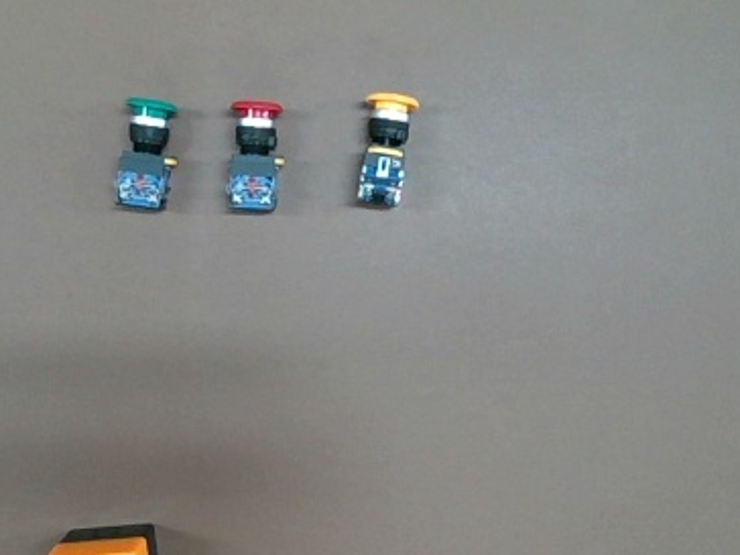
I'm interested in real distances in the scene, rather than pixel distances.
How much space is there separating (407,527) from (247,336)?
198 millimetres

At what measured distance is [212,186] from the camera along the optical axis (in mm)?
597

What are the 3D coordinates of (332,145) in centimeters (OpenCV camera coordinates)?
(-2.9, -9.8, 60.1)

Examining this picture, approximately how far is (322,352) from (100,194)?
209 millimetres

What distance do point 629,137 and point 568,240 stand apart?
0.286ft

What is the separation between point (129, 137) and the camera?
23.28 inches

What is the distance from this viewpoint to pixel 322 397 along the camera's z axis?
0.607m

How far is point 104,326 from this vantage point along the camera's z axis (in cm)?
59.6

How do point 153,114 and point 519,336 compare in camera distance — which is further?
point 519,336

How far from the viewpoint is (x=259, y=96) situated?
59.6 centimetres

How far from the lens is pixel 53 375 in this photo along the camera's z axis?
0.594 metres

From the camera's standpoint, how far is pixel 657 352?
0.620 metres

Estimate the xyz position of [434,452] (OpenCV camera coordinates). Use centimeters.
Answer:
(4.9, 13.7, 61.4)

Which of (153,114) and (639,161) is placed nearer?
(153,114)

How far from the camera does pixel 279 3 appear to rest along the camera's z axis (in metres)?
0.594

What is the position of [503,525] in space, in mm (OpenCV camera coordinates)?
(105, 197, 619)

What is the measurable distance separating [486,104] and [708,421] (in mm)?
297

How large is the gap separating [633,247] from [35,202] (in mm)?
456

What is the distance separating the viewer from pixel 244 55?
0.594m

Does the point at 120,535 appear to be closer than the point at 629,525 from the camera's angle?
Yes

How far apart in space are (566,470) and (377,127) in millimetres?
301
